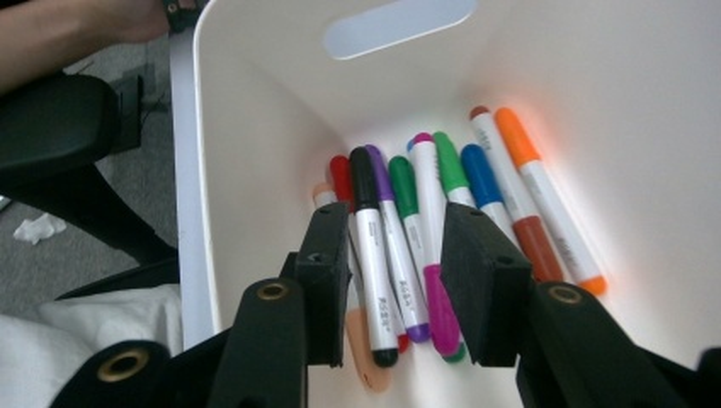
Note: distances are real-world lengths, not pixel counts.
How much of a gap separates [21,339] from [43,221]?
1063 millimetres

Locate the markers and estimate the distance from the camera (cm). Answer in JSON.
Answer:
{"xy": [425, 196], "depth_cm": 23.9}

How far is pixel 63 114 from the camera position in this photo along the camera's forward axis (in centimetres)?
29.8

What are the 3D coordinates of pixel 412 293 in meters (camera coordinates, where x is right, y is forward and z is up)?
(0.031, 0.217, -0.052)

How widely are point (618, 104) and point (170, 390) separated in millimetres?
217

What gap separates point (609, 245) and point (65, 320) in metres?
0.461

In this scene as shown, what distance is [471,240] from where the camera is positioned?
83mm

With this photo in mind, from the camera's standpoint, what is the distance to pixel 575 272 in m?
0.214

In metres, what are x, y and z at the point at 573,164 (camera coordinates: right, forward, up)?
(0.134, 0.231, 0.025)

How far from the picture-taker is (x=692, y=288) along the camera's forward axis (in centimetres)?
17.4

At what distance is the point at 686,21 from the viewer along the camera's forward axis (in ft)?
0.450

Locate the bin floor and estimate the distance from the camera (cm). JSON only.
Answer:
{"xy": [596, 84], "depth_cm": 19.1}

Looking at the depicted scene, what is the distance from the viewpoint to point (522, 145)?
0.243 m

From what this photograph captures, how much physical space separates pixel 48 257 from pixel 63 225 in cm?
10.0

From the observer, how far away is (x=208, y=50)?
0.143m

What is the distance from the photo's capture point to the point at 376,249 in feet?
0.734

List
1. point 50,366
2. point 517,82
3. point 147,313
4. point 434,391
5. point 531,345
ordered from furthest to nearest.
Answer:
1. point 147,313
2. point 50,366
3. point 517,82
4. point 434,391
5. point 531,345

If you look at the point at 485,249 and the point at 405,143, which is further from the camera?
the point at 405,143

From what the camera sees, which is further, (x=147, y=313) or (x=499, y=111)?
(x=147, y=313)
